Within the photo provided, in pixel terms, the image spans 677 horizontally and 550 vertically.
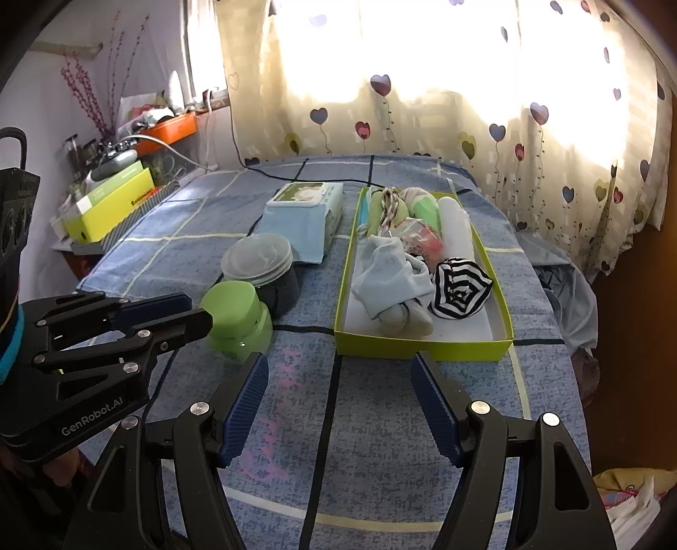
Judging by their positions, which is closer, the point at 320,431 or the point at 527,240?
the point at 320,431

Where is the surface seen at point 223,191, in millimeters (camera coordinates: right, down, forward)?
(-260, -217, 522)

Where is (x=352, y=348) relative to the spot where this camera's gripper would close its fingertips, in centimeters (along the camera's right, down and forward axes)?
(1.1, 1.3, 7.9)

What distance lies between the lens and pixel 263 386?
0.107 meters

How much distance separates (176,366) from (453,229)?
322mm

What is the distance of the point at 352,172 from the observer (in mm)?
536

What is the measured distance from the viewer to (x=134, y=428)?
5.5cm

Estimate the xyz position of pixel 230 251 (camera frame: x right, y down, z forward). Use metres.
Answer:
(-0.107, -0.036, 0.243)

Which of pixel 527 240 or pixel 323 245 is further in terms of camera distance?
pixel 527 240

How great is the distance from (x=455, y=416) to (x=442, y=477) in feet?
0.383

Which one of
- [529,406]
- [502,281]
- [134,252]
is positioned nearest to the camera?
[529,406]

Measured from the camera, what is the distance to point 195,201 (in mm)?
501

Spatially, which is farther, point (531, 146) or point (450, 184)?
point (531, 146)

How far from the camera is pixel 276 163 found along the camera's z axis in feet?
1.997

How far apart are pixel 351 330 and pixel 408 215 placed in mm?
166

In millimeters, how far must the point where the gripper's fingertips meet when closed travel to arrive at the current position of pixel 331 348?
98

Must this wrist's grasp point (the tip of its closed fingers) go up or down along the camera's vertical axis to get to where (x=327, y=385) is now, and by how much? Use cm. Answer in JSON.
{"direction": "down", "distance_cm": 4.3}

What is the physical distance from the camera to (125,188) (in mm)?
485

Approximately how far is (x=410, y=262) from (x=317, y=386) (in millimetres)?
132

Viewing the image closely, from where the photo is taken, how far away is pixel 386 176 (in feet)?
1.692

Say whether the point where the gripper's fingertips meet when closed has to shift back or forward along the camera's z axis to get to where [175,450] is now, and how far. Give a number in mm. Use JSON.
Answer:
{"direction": "back", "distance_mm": 78}

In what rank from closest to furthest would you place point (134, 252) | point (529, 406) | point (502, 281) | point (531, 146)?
point (529, 406), point (502, 281), point (134, 252), point (531, 146)

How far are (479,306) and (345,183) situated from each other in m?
0.376

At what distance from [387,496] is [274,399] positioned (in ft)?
0.378

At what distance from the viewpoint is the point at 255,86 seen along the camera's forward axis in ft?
1.584

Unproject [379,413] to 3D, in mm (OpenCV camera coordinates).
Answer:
(31, 95, 179)

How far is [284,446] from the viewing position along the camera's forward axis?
162 millimetres
